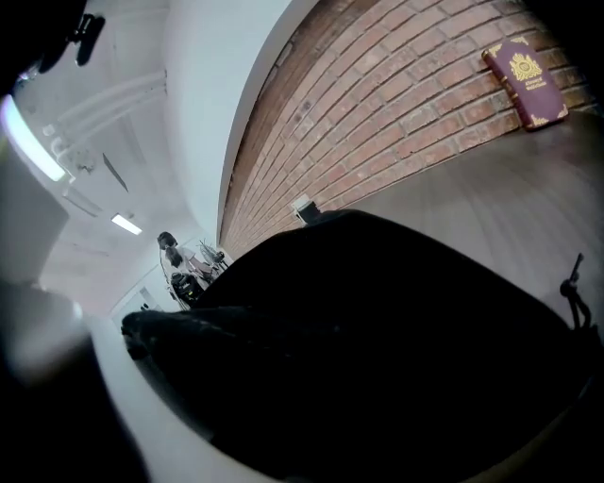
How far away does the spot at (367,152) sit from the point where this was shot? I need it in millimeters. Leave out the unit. 444
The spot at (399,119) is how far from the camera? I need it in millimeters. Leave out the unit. 310
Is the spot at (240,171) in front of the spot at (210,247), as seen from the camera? yep
